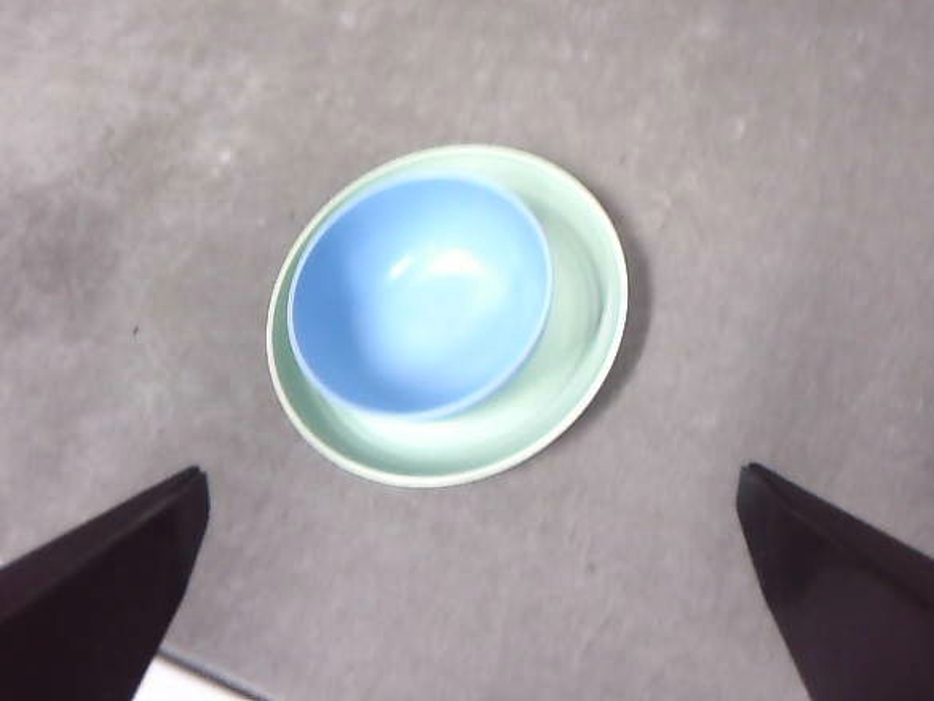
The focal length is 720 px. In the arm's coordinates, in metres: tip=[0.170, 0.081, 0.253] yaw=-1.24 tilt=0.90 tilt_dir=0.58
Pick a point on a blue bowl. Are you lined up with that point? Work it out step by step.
Blue bowl: pixel (422, 286)
Going straight down, the gripper lands at: (626, 623)
Offset right in the image ≈ -0.099 m
Offset up in the image ≈ 0.181 m
Image right, in the arm's axes = (cos(yaw), sin(yaw)) = (cos(-1.24), sin(-1.24)) = (0.325, -0.946)
Image up, in the arm's axes = (-sin(yaw), cos(yaw)) = (0.946, 0.325)
Move = offset right * image right + offset up * image up = -0.099 * (0.325, -0.946) + 0.181 * (0.946, 0.325) = (0.139, 0.152) m
Goal = tip + move = (0.170, 0.081) + (0.139, 0.152) = (0.309, 0.233) m
Length of the move = sqrt(0.139^2 + 0.152^2) = 0.206 m
Lined up (within 0.02 m)? 0.206 >= 0.02, so no
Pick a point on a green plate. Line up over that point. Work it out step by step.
Green plate: pixel (465, 446)
Going straight down, the gripper lands at: (626, 623)
Offset right in the image ≈ -0.074 m
Offset up in the image ≈ 0.084 m
Image right, in the arm's axes = (cos(yaw), sin(yaw)) = (cos(-1.24), sin(-1.24)) = (0.325, -0.946)
Image up, in the arm's axes = (-sin(yaw), cos(yaw)) = (0.946, 0.325)
Move = offset right * image right + offset up * image up = -0.074 * (0.325, -0.946) + 0.084 * (0.946, 0.325) = (0.055, 0.097) m
Goal = tip + move = (0.170, 0.081) + (0.055, 0.097) = (0.225, 0.178) m
Length of the move = sqrt(0.055^2 + 0.097^2) = 0.112 m
Already lined up (within 0.02 m)? 0.112 >= 0.02, so no
